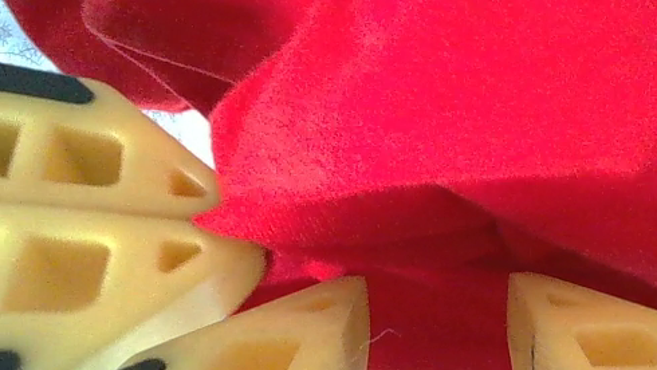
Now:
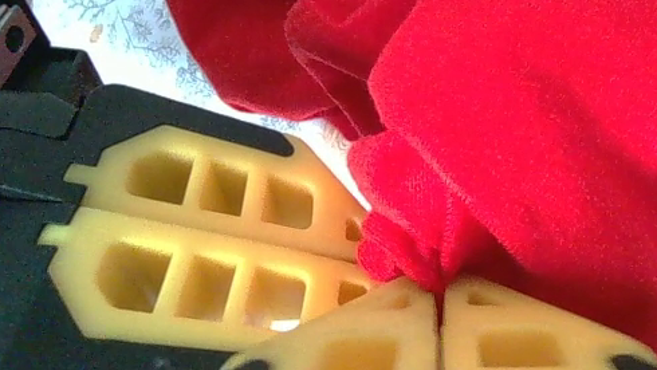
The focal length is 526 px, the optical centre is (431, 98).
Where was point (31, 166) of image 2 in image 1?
out of view
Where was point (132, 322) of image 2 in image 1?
out of view
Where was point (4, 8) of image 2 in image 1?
out of view
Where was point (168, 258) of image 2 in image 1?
out of view
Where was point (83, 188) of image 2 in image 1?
out of view
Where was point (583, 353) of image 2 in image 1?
on the gripper
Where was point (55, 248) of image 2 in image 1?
out of view
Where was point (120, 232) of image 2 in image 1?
out of view
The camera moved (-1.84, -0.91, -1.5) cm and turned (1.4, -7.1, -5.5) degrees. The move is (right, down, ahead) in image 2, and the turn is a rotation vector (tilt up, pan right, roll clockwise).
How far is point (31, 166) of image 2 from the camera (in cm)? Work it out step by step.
In image 1: out of view, so can't triangulate
Depth by eye ≈ 8.8 cm
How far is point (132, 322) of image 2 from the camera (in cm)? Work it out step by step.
In image 1: out of view, so can't triangulate
Depth by eye ≈ 8.2 cm
